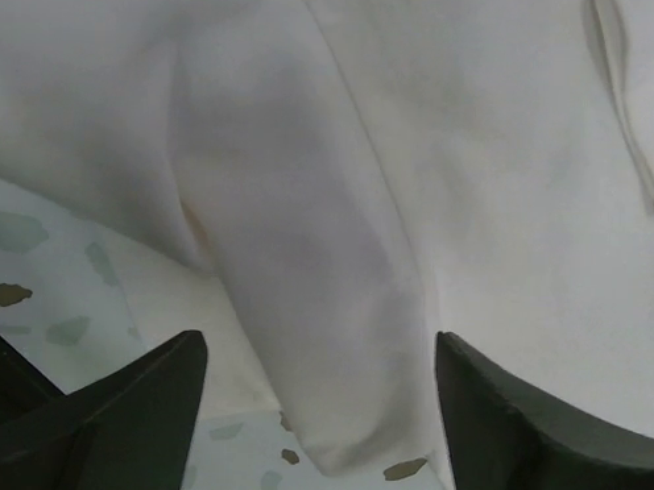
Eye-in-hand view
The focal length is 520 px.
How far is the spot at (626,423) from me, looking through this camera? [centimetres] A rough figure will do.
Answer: about 23 cm
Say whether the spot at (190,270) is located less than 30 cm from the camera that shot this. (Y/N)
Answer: Y
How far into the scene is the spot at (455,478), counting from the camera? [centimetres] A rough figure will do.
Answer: about 12 cm
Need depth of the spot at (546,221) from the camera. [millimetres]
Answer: about 179 mm
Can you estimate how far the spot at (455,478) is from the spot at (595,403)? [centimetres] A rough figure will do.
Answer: about 14 cm
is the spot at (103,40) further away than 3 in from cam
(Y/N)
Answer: Y
